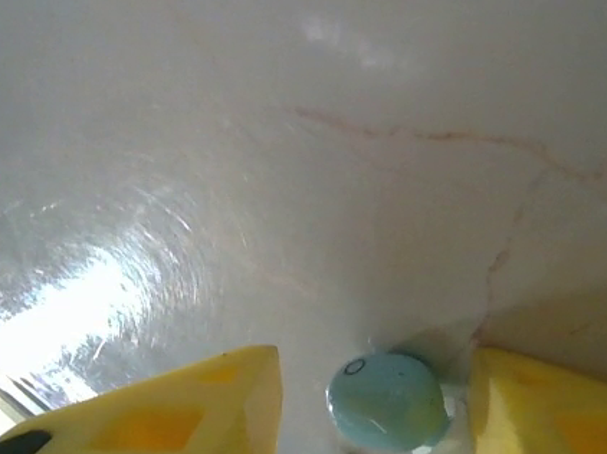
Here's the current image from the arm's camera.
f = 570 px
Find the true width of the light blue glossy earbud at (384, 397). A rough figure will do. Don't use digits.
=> two centimetres
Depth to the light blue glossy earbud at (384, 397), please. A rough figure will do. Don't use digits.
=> nine centimetres
